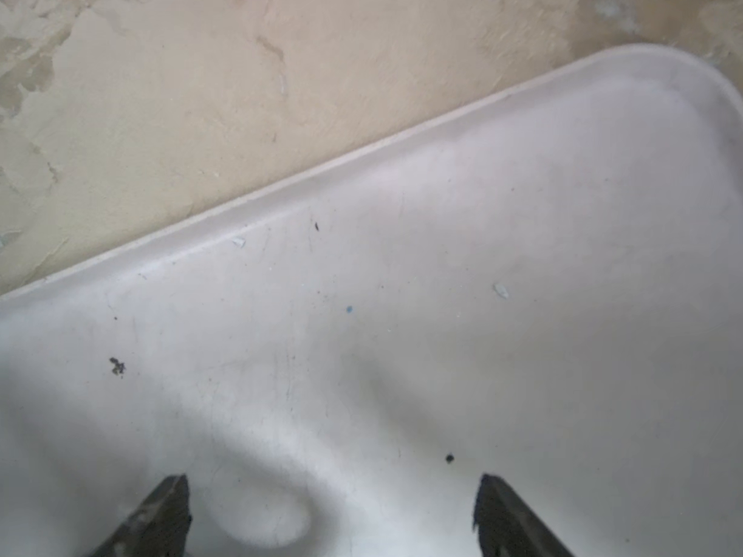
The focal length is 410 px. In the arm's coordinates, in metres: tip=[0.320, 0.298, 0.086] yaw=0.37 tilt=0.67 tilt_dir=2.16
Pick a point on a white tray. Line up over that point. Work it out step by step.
White tray: pixel (540, 291)
Spot straight below the gripper: (357, 446)
Gap right in the picture ≈ 0.069 m
Gap up in the picture ≈ 0.054 m
Picture right, in the arm's axes = (cos(yaw), sin(yaw)) = (cos(0.37), sin(0.37)) = (0.932, 0.362)
Picture up, in the arm's axes = (-sin(yaw), cos(yaw)) = (-0.362, 0.932)
Move = gap right · picture right + gap up · picture up = 0.069 · (0.932, 0.362) + 0.054 · (-0.362, 0.932) = (0.045, 0.075) m
Goal = tip + move = (0.320, 0.298) + (0.045, 0.075) = (0.365, 0.373) m
Length of the move = √(0.045² + 0.075²) = 0.087 m
Lined up to begin with (within 0.02 m)? 0.087 ≥ 0.02, so no
